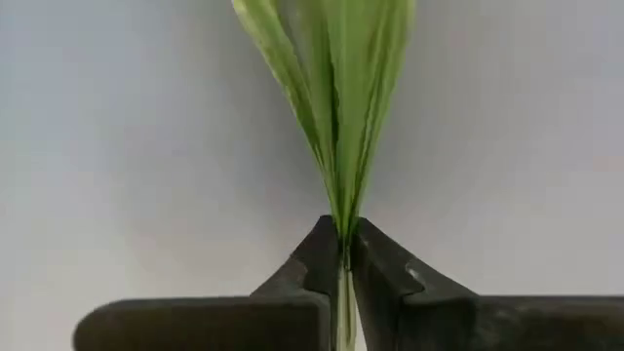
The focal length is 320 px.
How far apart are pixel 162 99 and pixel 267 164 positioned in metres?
0.045

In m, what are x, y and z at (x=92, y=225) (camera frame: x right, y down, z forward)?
(-0.094, 0.020, 0.131)

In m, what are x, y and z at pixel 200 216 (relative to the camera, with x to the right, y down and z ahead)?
(-0.047, 0.016, 0.128)

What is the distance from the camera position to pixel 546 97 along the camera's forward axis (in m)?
0.110

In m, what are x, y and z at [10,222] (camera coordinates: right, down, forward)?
(-0.129, 0.019, 0.132)

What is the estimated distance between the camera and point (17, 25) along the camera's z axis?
0.360 ft

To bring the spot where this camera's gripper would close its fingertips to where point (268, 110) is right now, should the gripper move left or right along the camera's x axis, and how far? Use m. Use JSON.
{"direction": "left", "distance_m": 0.027}

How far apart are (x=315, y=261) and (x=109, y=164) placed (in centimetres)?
9.9

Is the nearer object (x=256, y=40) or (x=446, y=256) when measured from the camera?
(x=256, y=40)

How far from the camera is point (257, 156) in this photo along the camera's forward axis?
120mm

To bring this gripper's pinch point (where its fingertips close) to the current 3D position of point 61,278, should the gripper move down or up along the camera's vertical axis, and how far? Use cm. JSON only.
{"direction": "down", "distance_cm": 2.5}

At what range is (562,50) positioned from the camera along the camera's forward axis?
106 mm

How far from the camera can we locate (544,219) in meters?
0.124

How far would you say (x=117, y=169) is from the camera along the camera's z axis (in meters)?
0.124

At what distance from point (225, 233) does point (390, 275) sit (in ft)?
0.273

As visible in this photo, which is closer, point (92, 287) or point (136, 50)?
point (136, 50)

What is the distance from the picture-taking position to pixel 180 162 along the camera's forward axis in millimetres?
122

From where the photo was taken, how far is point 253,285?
0.137m

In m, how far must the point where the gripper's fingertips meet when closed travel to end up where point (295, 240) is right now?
0.028

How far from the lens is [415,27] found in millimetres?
106

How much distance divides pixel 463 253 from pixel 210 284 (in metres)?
0.108

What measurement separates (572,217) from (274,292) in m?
0.127

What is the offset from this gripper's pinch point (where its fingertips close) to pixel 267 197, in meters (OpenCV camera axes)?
(-0.029, -0.012, 0.016)

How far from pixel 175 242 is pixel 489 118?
13.2 centimetres
